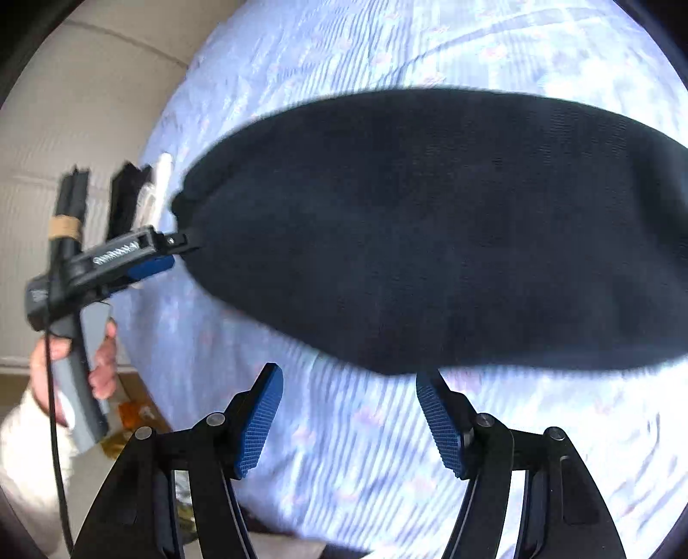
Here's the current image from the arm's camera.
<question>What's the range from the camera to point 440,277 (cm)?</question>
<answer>About 16.2 cm from the camera.</answer>
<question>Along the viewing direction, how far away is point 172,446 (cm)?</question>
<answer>6.2 cm or so.</answer>
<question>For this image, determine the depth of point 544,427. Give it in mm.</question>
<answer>About 131 mm.</answer>
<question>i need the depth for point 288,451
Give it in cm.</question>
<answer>Point 288,451 sits about 23.9 cm away.</answer>
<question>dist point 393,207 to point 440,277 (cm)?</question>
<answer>That's roughly 5.8 cm.</answer>
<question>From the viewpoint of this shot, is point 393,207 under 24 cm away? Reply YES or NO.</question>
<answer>YES</answer>
